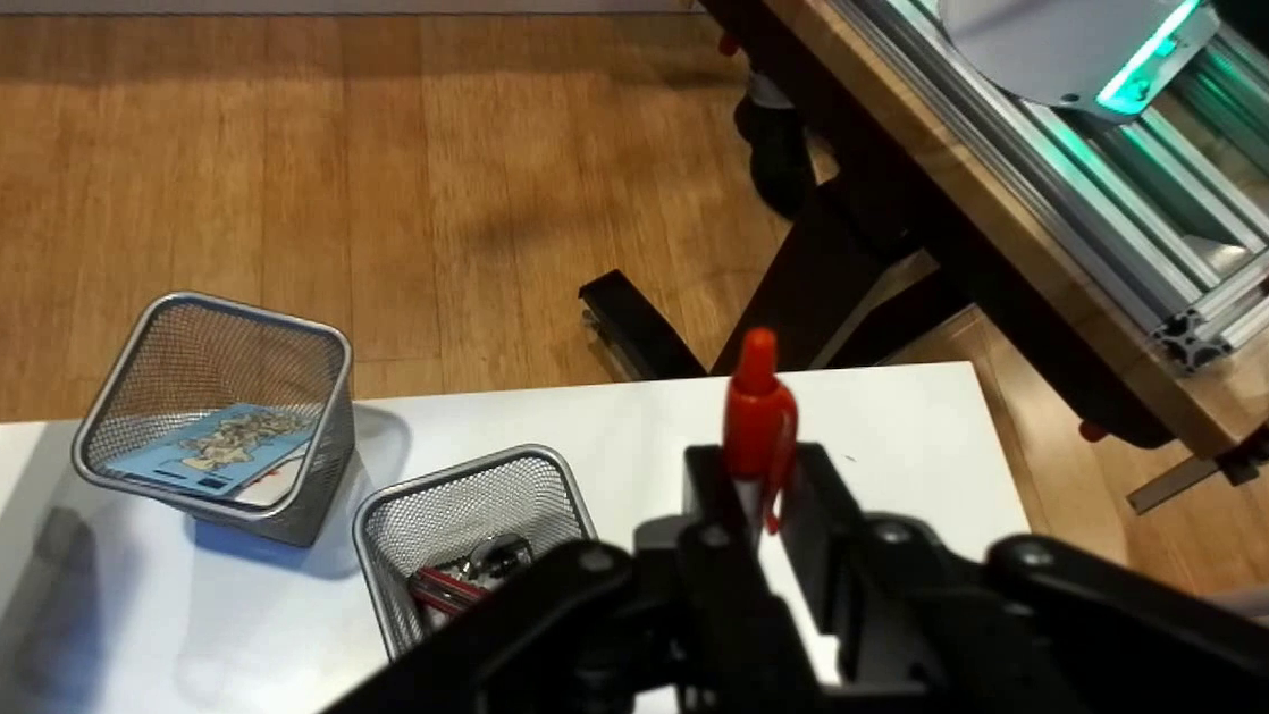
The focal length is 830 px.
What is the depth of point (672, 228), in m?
1.512
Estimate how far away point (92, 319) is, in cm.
123.4
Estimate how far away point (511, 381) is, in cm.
131.4
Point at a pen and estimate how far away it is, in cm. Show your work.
Pixel: (759, 418)
Edge pixels: (723, 433), (794, 439)
Apparent span = √((794 − 723)² + (439 − 433)²) = 71 px
Real span ≈ 1.3 cm
Distance = focal length × real span / apparent span = 830 × 1.3 / 71 = 15.2 cm
